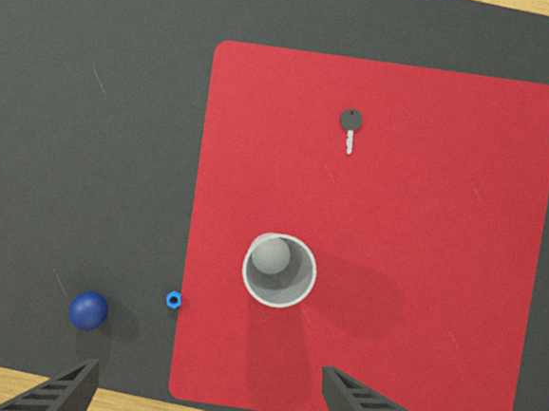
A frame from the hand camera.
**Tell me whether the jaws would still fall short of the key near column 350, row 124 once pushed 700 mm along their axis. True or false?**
False

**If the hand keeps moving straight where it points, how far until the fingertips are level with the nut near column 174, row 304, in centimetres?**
Around 35.4 cm

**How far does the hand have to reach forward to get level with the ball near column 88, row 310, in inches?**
Around 12.6 in

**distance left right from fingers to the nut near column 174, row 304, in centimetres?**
4.9 cm left

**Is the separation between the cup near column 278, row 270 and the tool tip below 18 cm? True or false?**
False

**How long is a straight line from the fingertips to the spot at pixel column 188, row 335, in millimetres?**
Around 383 mm

